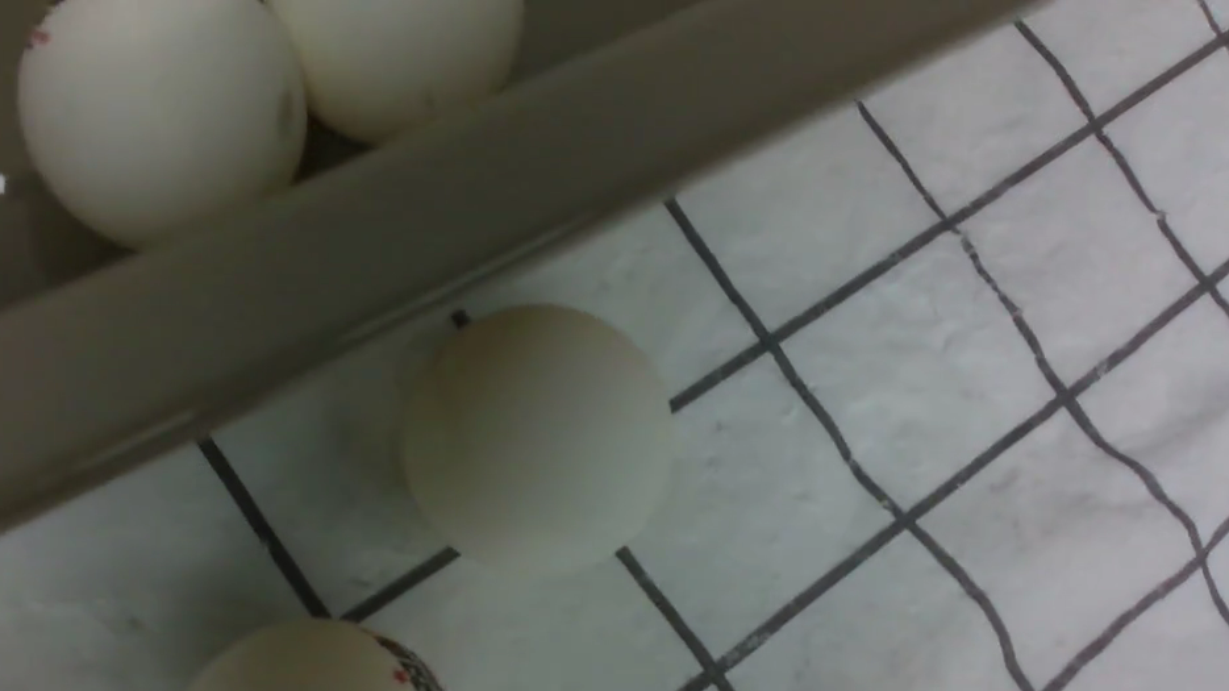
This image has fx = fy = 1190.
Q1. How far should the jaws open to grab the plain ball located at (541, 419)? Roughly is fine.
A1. About 4cm.

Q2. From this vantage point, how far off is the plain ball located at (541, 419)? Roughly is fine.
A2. About 17cm.

